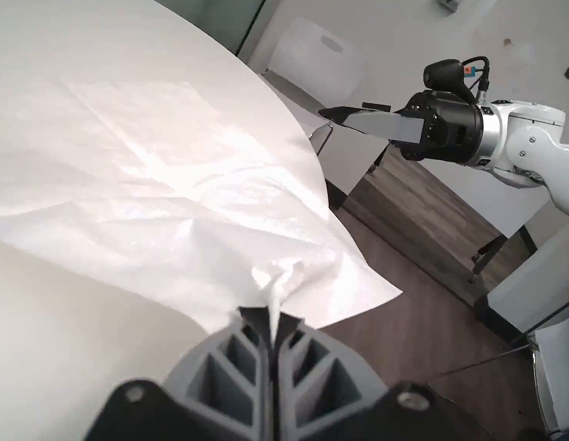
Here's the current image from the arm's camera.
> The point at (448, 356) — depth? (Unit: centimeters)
170.7 cm
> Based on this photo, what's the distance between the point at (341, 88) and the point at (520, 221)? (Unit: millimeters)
1726 mm
